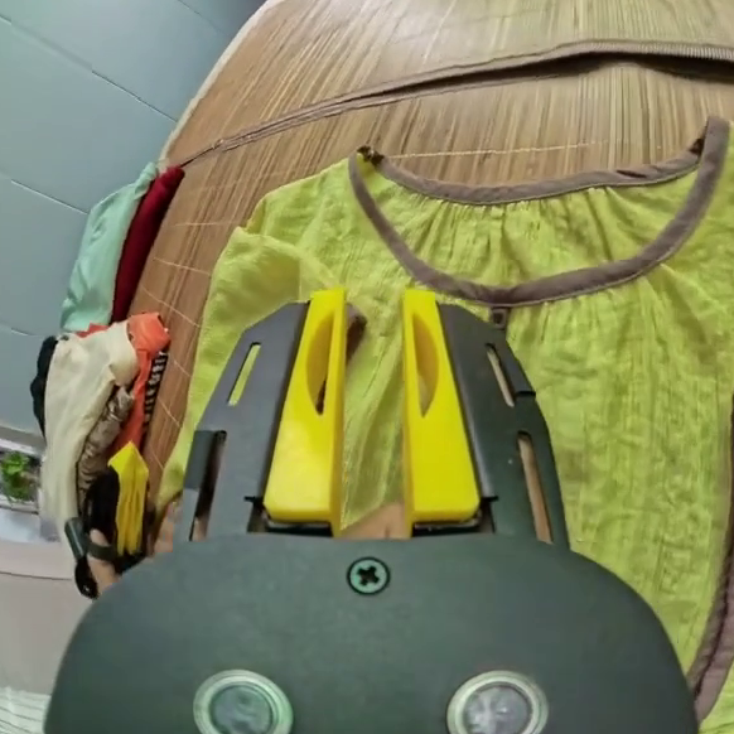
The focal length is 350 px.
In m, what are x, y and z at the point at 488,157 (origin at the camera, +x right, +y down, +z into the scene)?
(0.085, -0.143, 0.205)

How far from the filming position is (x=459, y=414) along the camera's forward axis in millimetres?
79

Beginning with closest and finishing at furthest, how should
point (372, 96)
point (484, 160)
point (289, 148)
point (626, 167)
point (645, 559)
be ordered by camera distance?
point (645, 559), point (626, 167), point (484, 160), point (372, 96), point (289, 148)

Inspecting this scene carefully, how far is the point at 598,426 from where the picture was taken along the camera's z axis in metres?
0.138

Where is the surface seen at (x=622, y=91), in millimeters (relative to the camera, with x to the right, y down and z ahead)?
(171, -174, 145)

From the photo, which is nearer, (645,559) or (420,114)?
(645,559)

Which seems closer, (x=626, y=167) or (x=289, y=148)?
(x=626, y=167)

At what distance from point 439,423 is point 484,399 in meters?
0.013

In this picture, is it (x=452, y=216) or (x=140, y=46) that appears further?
(x=140, y=46)

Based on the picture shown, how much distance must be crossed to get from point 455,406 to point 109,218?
3.035ft

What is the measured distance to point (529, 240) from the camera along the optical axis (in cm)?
17.5

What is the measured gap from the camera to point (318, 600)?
48 mm

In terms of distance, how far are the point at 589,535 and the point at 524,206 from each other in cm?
18.0

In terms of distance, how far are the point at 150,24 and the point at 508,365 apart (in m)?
2.033

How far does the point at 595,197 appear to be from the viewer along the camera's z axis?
0.495ft

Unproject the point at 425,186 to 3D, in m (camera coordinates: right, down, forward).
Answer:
(0.043, -0.130, 0.230)

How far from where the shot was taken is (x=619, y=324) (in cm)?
13.6

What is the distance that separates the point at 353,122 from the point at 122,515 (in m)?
0.461

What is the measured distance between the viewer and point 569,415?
14.7cm

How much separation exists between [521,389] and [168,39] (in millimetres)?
2029

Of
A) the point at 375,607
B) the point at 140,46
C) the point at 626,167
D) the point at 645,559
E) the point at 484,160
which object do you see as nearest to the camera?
the point at 375,607

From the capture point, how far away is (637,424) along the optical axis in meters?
0.128

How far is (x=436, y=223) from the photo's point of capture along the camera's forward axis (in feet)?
0.718
